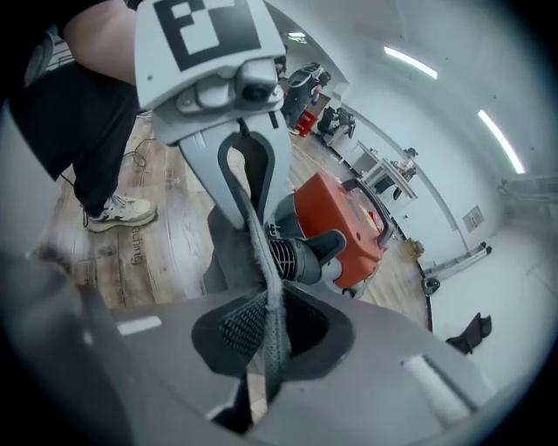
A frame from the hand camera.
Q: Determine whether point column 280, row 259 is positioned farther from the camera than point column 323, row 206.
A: No
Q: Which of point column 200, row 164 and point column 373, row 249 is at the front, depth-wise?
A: point column 200, row 164
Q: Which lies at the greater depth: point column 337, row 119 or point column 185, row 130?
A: point column 337, row 119
